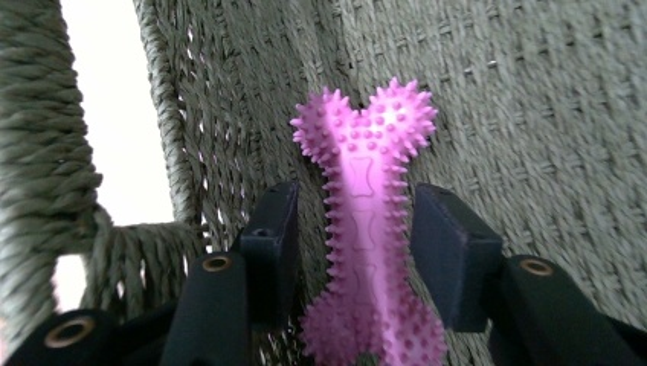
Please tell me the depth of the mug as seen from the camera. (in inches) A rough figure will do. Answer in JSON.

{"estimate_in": null}

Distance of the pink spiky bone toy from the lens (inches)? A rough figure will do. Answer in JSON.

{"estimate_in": 4}

